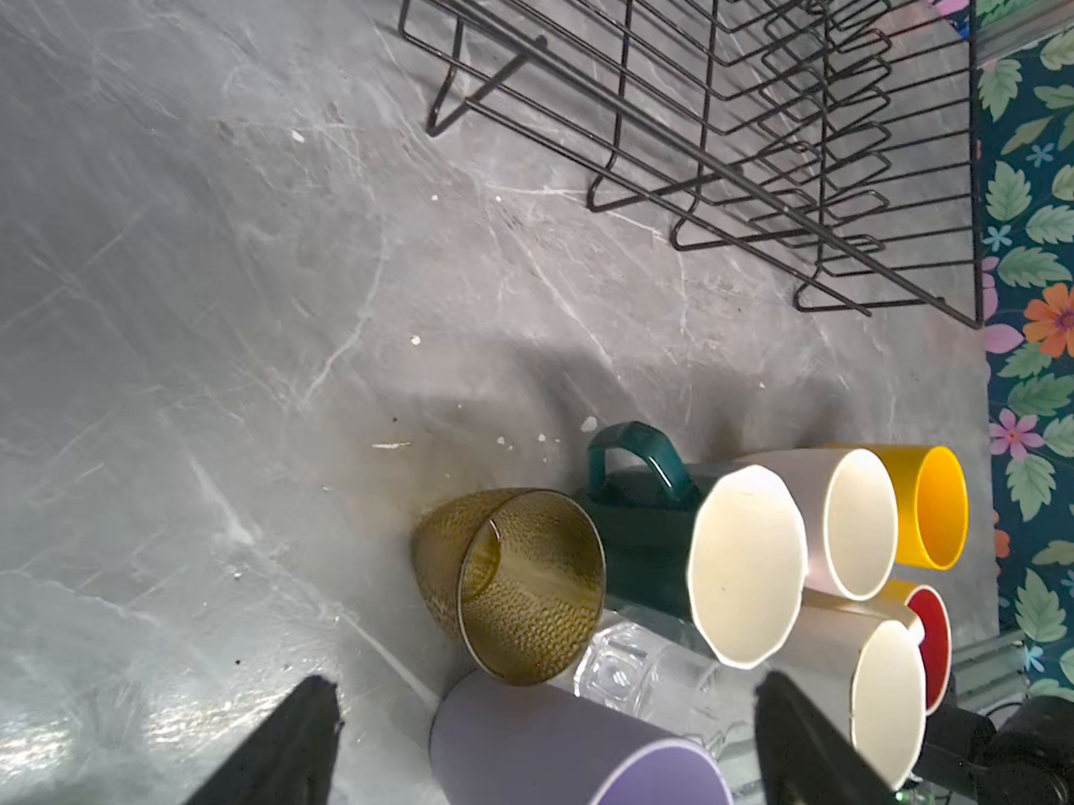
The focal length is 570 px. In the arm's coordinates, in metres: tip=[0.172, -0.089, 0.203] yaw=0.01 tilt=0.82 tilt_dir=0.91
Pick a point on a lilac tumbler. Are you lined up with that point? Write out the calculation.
Lilac tumbler: pixel (563, 775)
Where the gripper would land if lowered straight down: (300, 559)
Error right in the picture ≈ 0.070 m
Error up in the picture ≈ -0.064 m
Picture right, in the arm's axes = (cos(yaw), sin(yaw)) = (cos(0.01), sin(0.01)) = (1.000, 0.010)
Picture up, in the arm's axes = (-sin(yaw), cos(yaw)) = (-0.010, 1.000)
Move = error right × picture right + error up × picture up = 0.070 × (1.000, 0.010) + (-0.064) × (-0.010, 1.000) = (0.071, -0.063) m
Target = tip + move = (0.172, -0.089) + (0.071, -0.063) = (0.243, -0.152) m
Distance to move = √(0.071² + (-0.063)²) = 0.095 m
Lined up (within 0.02 m)? 0.095 ≥ 0.02, so no
